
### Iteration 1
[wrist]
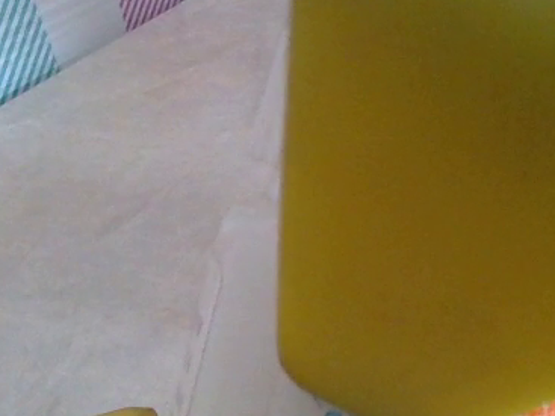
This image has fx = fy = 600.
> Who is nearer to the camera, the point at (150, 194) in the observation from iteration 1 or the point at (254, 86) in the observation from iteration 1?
The point at (150, 194) in the observation from iteration 1
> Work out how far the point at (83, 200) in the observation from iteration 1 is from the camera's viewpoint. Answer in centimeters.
~44.0 centimetres

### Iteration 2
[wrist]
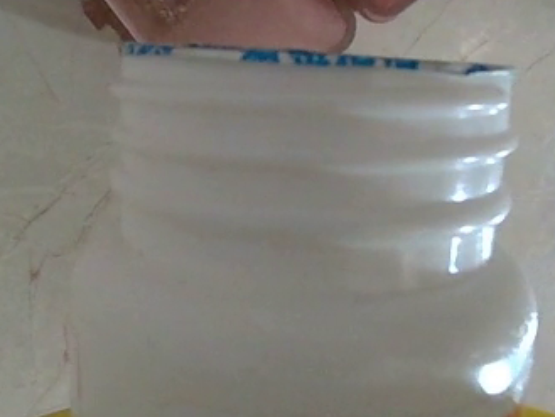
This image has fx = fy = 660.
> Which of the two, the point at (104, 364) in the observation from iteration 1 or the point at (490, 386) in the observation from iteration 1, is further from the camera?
The point at (104, 364) in the observation from iteration 1
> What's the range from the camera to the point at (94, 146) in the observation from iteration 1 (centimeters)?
~48.6 centimetres
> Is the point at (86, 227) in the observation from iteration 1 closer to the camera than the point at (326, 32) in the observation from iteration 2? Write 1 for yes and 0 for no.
0
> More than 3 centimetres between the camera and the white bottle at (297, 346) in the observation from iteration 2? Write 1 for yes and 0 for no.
1
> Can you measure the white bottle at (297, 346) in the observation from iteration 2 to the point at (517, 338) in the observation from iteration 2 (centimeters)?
~2.1 centimetres
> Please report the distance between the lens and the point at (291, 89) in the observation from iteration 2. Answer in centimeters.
~5.0 centimetres
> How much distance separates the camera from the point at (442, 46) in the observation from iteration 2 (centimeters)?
~11.8 centimetres
